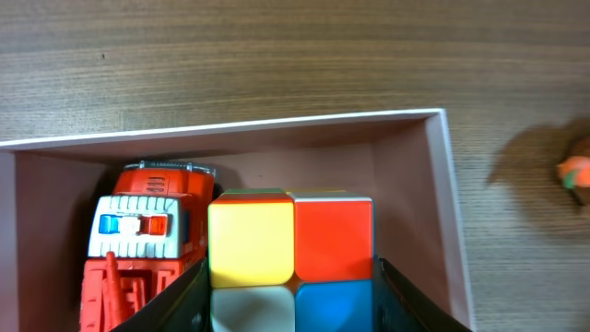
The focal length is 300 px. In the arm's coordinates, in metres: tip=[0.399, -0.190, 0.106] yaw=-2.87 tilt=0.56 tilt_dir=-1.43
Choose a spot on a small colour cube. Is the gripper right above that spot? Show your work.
Small colour cube: pixel (251, 309)
Spot straight below the gripper: (292, 272)
Offset right in the image: about -0.012 m
Offset up in the image: about -0.007 m
Image right, in the arm's axes = (cos(yaw), sin(yaw)) = (cos(-2.87), sin(-2.87)) = (-0.963, -0.268)
Image up, in the arm's axes = (-sin(yaw), cos(yaw)) = (0.268, -0.963)
Move = offset right * image right + offset up * image up = -0.012 * (-0.963, -0.268) + (-0.007) * (0.268, -0.963) = (0.010, 0.010) m
New position = tip + move = (0.399, -0.190) + (0.010, 0.010) = (0.409, -0.180) m
Length of the move = sqrt(0.010^2 + 0.010^2) = 0.014 m
Lined up (within 0.02 m)? 0.014 < 0.02, so yes
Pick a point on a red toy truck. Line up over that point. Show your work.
Red toy truck: pixel (148, 231)
Spot straight below the gripper: (292, 272)
Offset right in the image: about -0.061 m
Offset up in the image: about 0.008 m
Image right, in the arm's axes = (cos(yaw), sin(yaw)) = (cos(-2.87), sin(-2.87)) = (-0.963, -0.268)
Image up, in the arm's axes = (-sin(yaw), cos(yaw)) = (0.268, -0.963)
Move = offset right * image right + offset up * image up = -0.061 * (-0.963, -0.268) + 0.008 * (0.268, -0.963) = (0.061, 0.009) m
New position = tip + move = (0.399, -0.190) + (0.061, 0.009) = (0.460, -0.181) m
Length of the move = sqrt(0.061^2 + 0.009^2) = 0.062 m
Lined up already (within 0.02 m)? 0.062 >= 0.02, so no
